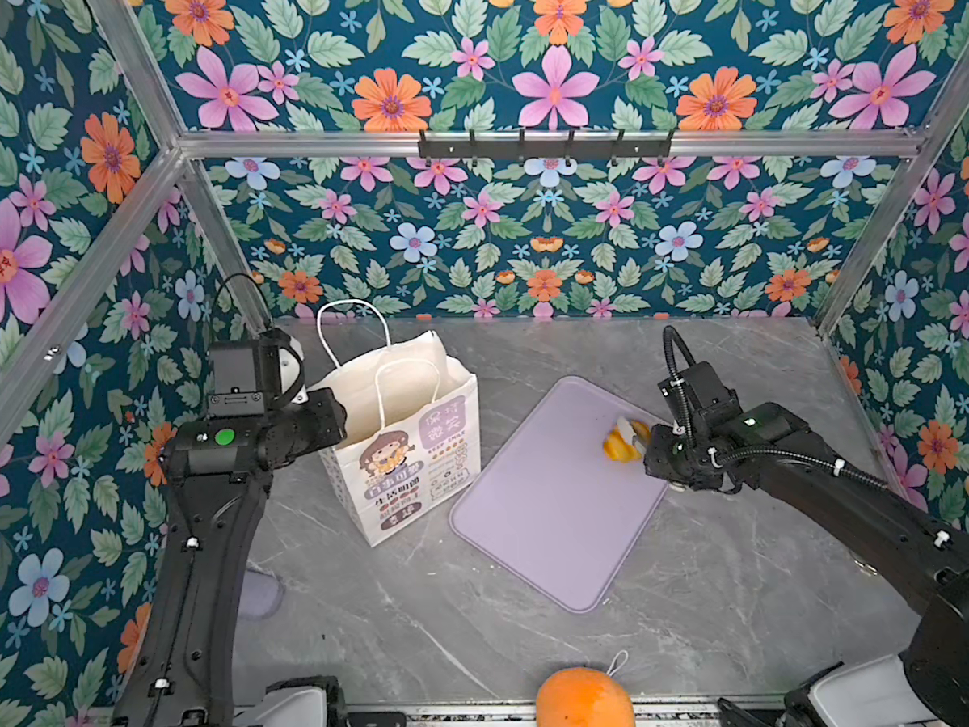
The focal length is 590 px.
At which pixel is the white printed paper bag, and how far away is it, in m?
(412, 441), 0.813 m
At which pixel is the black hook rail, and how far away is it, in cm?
(473, 148), 93.6 cm
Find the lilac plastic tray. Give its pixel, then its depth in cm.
(568, 517), 95.0 cm
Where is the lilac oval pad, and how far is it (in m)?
(263, 593), 0.859 m
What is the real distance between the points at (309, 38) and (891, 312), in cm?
106.8
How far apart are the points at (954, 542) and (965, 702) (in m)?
0.12
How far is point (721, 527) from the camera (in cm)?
94.9
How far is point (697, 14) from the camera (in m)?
0.81
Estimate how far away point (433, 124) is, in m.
0.94
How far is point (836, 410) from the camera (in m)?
1.10
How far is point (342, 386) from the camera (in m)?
0.81
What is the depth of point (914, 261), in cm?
100.6
